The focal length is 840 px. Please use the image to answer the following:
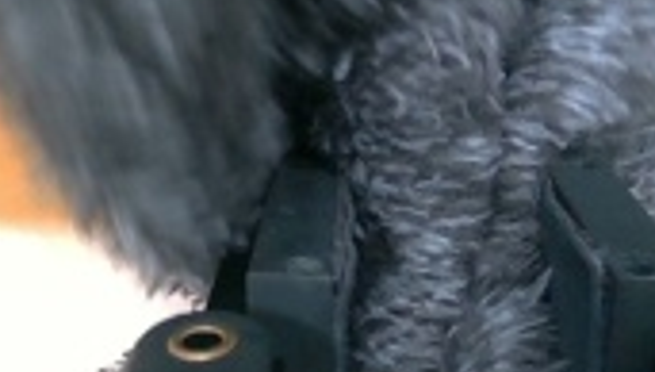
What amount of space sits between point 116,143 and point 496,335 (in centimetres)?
4.3

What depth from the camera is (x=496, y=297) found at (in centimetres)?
9.1

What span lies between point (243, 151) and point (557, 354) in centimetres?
3.8

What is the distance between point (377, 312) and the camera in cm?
9.1

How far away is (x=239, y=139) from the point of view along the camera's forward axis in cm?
8.6

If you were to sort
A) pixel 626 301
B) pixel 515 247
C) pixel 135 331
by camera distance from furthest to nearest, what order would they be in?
pixel 135 331 > pixel 515 247 > pixel 626 301

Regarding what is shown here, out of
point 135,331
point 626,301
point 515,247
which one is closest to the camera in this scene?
point 626,301

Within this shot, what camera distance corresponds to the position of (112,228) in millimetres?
86

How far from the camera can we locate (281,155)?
9.3 cm

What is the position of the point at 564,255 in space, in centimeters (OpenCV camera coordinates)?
(2.4, 0.7, 8.3)

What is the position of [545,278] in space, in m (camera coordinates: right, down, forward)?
(0.024, 0.010, 0.089)

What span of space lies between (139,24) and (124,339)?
0.325ft

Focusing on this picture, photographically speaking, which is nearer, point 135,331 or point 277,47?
point 277,47

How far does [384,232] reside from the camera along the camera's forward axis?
0.092 meters

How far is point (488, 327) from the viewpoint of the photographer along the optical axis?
89mm

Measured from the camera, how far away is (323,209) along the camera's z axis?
0.084 m

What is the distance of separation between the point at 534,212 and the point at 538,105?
0.012 meters

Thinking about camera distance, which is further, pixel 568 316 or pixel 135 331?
pixel 135 331

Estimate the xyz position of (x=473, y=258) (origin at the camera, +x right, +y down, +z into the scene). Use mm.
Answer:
(16, 8, 92)

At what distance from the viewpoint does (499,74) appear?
0.093m

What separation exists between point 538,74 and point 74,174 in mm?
51

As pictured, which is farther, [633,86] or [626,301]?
[633,86]

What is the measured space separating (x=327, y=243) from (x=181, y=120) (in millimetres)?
18
